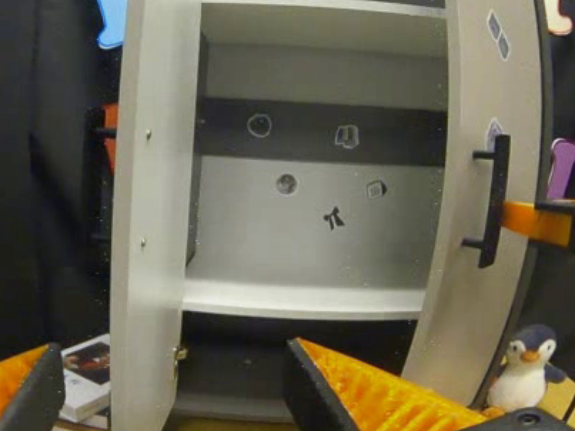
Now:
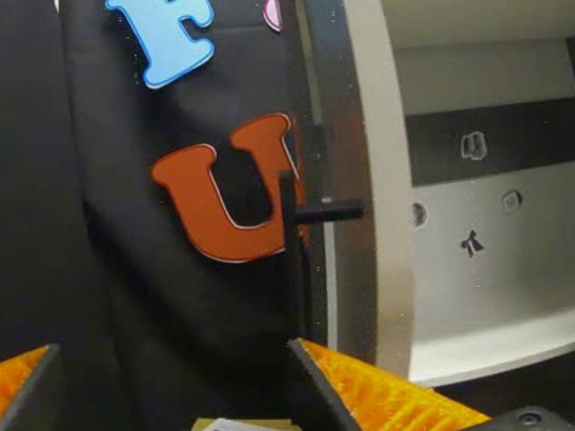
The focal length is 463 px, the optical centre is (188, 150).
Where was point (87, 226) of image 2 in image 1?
[30, 158]
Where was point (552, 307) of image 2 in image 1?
[386, 282]
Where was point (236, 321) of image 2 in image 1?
hidden
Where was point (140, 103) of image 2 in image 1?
[92, 58]
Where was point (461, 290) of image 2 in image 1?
[323, 255]
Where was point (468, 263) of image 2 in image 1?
[331, 234]
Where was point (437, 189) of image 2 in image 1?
[306, 166]
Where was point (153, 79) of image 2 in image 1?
[105, 40]
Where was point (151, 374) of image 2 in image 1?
[66, 292]
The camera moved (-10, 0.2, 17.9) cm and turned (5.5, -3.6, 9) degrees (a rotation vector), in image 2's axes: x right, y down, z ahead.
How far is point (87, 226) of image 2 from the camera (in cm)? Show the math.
Same point in image 1: (30, 158)
Lens distortion: too large to triangulate
Depth by eye ≈ 106.0 cm
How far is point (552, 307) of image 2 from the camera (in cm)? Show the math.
Same point in image 1: (386, 282)
Lens distortion: too large to triangulate
Depth by eye ≈ 44.3 cm
